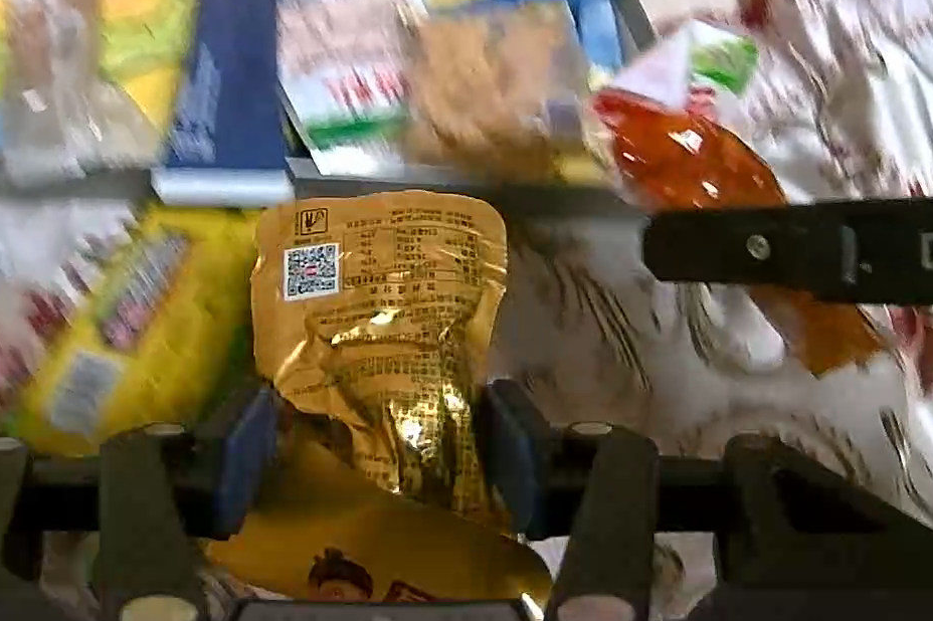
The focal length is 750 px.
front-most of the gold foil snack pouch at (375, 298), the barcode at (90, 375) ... The gold foil snack pouch.
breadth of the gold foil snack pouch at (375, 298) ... 4.8 cm.
